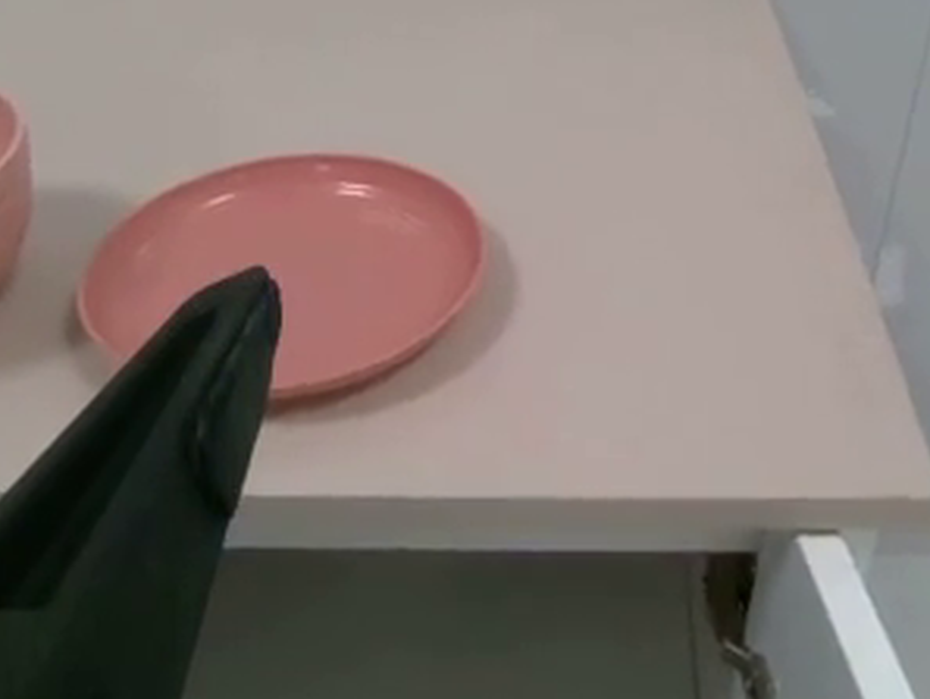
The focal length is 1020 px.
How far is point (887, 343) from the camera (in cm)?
42.8
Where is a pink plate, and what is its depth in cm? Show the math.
Pixel: (361, 233)
Endpoints: (86, 275), (477, 275)
Apparent size = 477 − 86 = 391 px
True size ≈ 16.9 cm
Distance = focal length × true size ÷ apparent size = 1020 × 16.9 ÷ 391 = 44.1 cm
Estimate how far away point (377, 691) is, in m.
0.696
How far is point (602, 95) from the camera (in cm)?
59.2
